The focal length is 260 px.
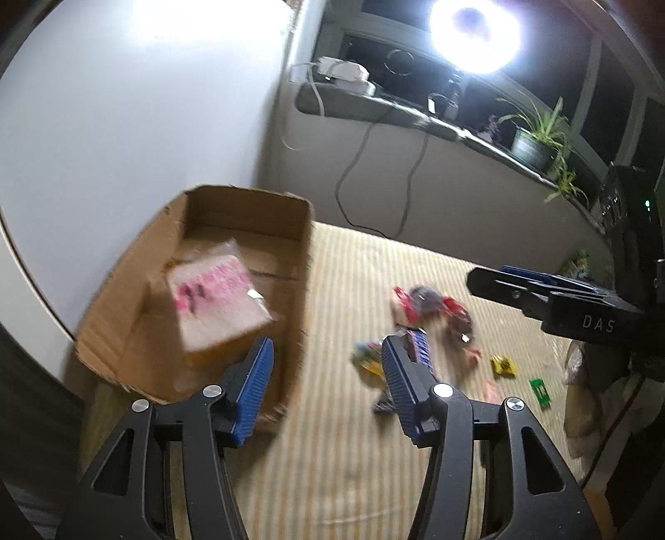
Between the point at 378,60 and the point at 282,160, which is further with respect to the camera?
the point at 378,60

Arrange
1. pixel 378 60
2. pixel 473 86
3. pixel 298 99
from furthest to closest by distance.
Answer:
pixel 378 60, pixel 473 86, pixel 298 99

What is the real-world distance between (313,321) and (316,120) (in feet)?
1.638

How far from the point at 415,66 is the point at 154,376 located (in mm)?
2033

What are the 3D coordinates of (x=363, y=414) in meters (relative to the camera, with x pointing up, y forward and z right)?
(-0.118, 0.195, 0.031)

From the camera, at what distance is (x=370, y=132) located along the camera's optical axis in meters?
0.535

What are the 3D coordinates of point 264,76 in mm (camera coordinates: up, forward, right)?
(398, 383, -125)

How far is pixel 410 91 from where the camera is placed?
1376 millimetres

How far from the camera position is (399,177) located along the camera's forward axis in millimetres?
602

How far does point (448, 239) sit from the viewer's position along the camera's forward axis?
0.715 m

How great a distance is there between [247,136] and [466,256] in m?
0.714

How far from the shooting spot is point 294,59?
46.6 cm

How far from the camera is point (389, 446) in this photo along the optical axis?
176mm

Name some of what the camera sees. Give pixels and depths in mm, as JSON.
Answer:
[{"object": "cardboard box", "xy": [249, 216], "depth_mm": 318}, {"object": "ribbed beige cloth", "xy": [353, 457], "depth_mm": 166}, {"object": "bread pack", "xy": [218, 301], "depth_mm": 199}, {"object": "small yellow packet", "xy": [504, 366], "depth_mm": 250}]

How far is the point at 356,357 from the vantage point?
23.7 cm

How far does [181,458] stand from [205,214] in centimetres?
29.0

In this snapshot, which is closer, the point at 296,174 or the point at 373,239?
the point at 373,239

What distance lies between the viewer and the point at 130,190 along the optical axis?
0.577 ft
